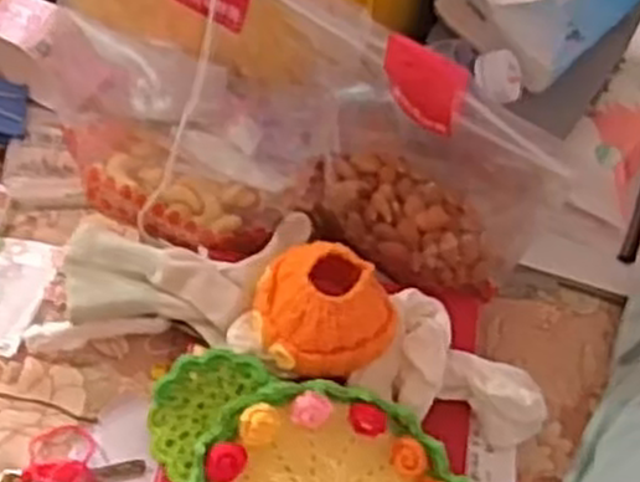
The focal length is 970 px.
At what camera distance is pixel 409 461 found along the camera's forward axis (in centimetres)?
54.9

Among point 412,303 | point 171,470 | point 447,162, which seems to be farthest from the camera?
point 447,162

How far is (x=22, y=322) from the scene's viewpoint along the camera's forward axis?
59.0cm

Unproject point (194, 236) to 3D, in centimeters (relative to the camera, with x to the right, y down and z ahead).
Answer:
(-8.0, -0.3, 61.7)

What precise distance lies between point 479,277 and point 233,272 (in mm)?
159

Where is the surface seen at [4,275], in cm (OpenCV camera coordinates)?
(-20.0, 2.2, 60.9)

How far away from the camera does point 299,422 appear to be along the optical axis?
0.53 m

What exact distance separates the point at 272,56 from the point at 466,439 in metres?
0.30

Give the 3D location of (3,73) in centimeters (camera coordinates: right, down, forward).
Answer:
(-22.3, -11.7, 67.8)

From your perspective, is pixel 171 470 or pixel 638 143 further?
pixel 638 143

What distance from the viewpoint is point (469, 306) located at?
0.63 meters

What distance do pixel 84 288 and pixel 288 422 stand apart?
146mm

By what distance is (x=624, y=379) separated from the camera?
62.2 centimetres

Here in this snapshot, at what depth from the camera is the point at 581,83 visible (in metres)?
0.66

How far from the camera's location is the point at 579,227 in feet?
2.18

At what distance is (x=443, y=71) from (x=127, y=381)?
0.27m

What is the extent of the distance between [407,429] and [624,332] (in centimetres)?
18.1

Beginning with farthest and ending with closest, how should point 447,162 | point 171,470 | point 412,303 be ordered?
point 447,162, point 412,303, point 171,470

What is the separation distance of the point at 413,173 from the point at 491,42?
3.85 inches

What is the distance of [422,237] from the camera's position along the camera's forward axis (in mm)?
619

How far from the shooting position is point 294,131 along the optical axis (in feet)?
2.29

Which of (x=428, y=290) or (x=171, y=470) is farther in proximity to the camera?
(x=428, y=290)
